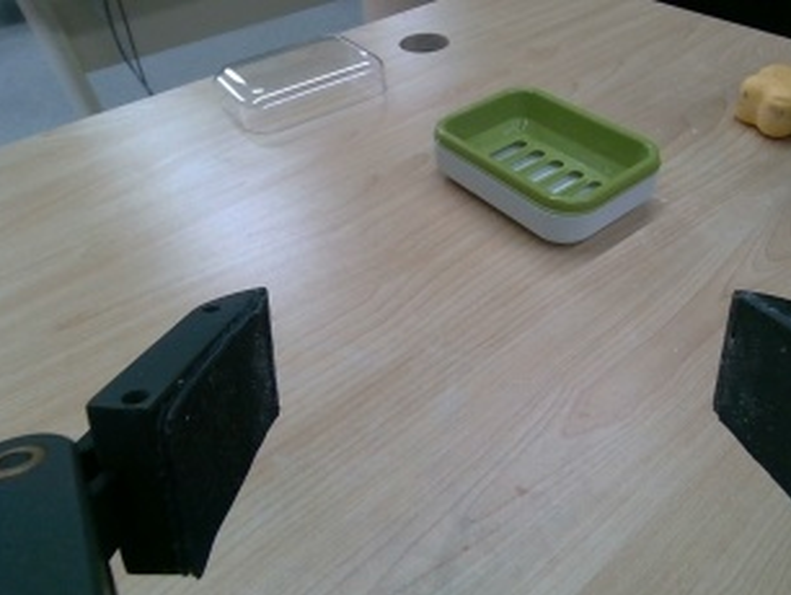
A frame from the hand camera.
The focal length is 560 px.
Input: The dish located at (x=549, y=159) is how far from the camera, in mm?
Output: 386 millimeters
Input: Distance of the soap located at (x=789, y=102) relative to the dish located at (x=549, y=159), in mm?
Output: 172 millimeters
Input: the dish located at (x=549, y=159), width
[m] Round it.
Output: 0.14 meters
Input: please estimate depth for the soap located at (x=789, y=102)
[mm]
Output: 386 millimeters
